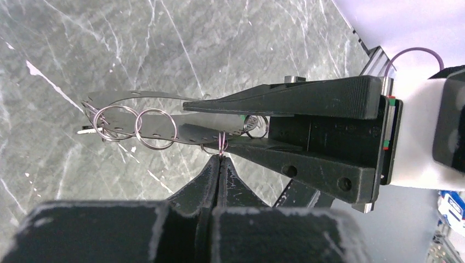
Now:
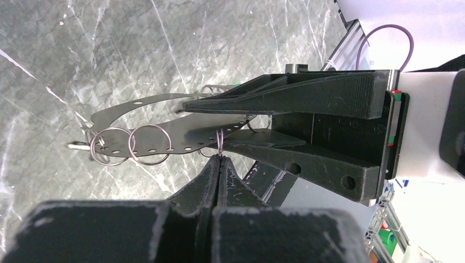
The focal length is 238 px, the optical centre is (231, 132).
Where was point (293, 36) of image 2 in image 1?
[314, 67]
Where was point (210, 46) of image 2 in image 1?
[235, 81]
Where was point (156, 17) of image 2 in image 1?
[186, 60]
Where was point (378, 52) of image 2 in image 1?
[406, 76]
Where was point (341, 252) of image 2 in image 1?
on the gripper
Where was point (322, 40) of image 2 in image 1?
[344, 68]
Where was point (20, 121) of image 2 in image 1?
[74, 152]
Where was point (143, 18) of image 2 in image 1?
[175, 61]
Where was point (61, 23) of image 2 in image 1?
[110, 71]
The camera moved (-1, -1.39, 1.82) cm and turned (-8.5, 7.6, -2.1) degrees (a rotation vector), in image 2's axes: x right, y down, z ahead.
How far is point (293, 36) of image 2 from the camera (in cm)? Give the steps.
Same point in image 1: (314, 67)
Lens distortion: small
Corrected for the turn = (314, 67) rotated by (8.5, -7.6, 2.1) degrees = (286, 33)
Disparity in x = 286 - 293 = -7 px, too small to triangulate
Depth by eye ~ 51.8 cm
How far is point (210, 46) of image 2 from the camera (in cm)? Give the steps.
Same point in image 1: (235, 81)
Lens distortion: small
Corrected for the turn = (235, 81) rotated by (8.5, -7.6, 2.1) degrees = (205, 42)
Disparity in x = 205 - 210 = -5 px, too small to triangulate
Depth by eye ~ 40.5 cm
